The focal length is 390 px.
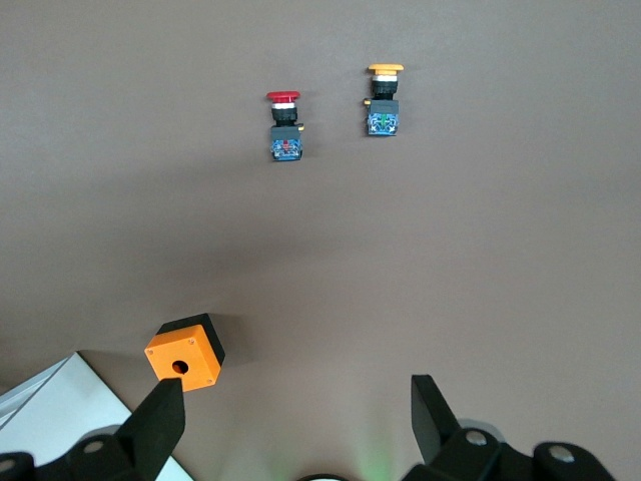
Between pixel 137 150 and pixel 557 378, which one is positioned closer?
pixel 137 150

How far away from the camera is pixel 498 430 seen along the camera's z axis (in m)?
0.64

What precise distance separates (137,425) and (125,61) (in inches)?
17.94

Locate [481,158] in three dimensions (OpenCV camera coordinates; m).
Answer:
(0.200, -0.105, 0.487)

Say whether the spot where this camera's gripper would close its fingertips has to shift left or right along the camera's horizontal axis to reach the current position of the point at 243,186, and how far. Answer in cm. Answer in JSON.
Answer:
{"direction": "left", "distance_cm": 9.0}

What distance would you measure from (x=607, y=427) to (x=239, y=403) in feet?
1.98

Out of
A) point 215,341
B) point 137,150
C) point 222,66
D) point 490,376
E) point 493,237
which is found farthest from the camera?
point 490,376

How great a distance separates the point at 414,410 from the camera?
154 mm

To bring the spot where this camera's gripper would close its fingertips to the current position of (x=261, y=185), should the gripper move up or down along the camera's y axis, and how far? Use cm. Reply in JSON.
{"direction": "up", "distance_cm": 13.1}

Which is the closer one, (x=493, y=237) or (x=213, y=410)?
(x=493, y=237)

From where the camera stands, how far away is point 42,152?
479 millimetres

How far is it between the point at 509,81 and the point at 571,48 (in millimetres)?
76

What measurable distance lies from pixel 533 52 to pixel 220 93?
36.8 cm

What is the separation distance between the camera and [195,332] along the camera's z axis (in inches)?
20.15

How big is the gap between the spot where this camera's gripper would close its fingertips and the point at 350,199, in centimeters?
36.0

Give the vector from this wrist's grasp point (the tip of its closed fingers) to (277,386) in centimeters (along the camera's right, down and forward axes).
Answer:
(-5.9, 16.4, 43.7)

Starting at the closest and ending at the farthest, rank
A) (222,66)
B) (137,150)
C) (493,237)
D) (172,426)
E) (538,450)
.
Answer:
(538,450), (172,426), (222,66), (137,150), (493,237)

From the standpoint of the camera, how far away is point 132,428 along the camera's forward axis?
11.6 cm

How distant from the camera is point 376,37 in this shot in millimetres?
439

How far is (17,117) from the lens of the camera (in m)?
0.47

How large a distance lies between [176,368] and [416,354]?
1.126ft

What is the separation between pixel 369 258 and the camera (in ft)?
1.74

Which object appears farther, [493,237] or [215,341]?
[215,341]

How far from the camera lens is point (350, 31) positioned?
0.44 meters

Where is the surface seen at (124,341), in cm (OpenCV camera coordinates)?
(-29.3, 14.7, 57.0)

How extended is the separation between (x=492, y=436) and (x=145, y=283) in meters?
0.52

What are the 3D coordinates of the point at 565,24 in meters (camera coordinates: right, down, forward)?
(0.276, -0.247, 0.436)
